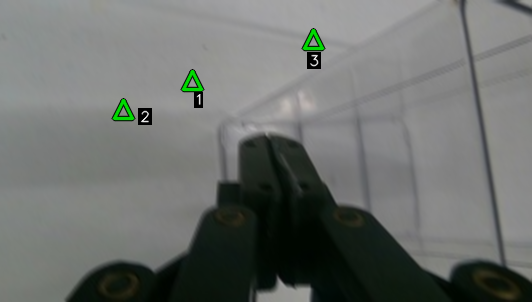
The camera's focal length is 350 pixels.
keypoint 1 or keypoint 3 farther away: keypoint 3
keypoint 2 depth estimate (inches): 5
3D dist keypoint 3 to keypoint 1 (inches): 3
